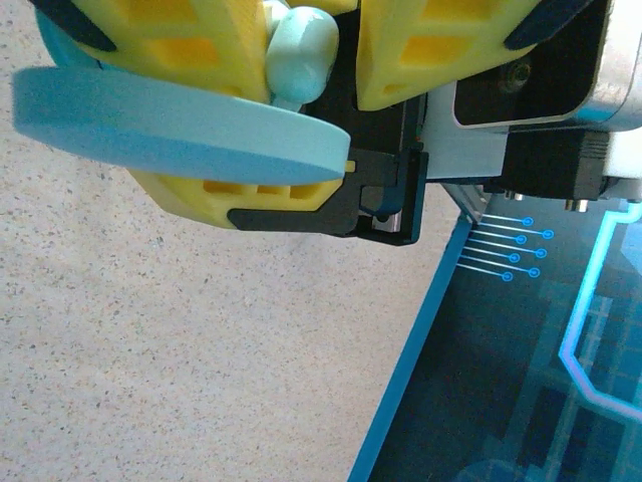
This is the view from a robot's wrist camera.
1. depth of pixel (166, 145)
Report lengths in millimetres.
61
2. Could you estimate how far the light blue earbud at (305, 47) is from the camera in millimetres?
80
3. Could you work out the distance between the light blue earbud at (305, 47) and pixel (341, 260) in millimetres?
448
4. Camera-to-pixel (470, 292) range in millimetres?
707
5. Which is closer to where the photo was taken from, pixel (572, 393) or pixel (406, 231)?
pixel (406, 231)
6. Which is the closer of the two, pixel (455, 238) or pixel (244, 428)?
pixel (244, 428)
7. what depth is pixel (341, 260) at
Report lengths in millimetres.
520
